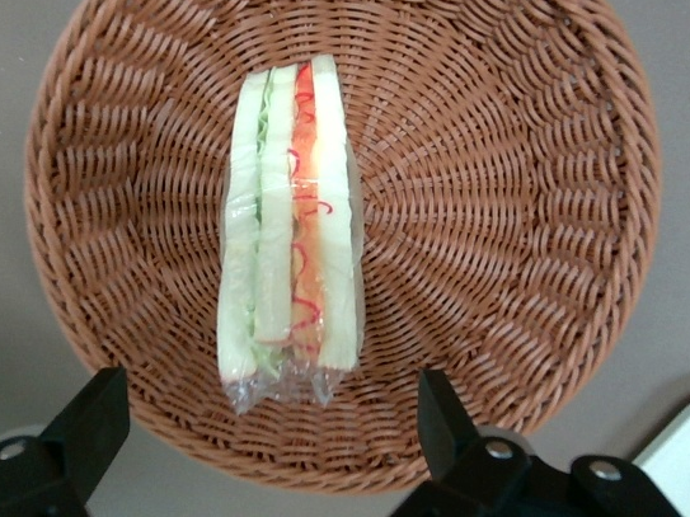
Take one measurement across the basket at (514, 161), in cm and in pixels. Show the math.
True size ≈ 29.0 cm
Edge pixels: (26, 200), (658, 200)
Apparent size = 658 - 26 = 632 px
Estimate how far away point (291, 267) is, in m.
0.173
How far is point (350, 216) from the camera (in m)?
0.179
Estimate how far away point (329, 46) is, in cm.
25.3
